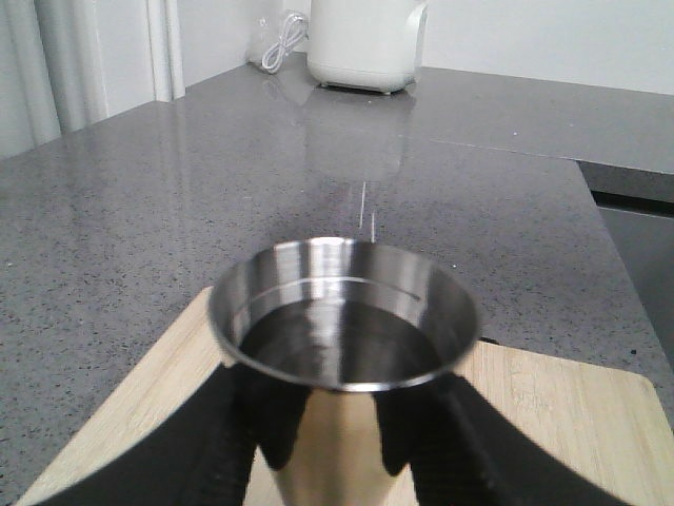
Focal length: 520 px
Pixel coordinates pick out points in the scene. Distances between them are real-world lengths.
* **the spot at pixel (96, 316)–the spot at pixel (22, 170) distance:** 11.3 inches
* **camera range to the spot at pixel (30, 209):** 18.4 inches
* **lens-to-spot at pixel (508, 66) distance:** 48.0 inches
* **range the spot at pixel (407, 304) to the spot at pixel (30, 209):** 18.2 inches
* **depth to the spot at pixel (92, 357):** 12.2 inches
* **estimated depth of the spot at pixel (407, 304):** 4.2 inches
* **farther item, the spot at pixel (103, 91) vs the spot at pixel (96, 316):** the spot at pixel (103, 91)
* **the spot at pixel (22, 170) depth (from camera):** 21.4 inches
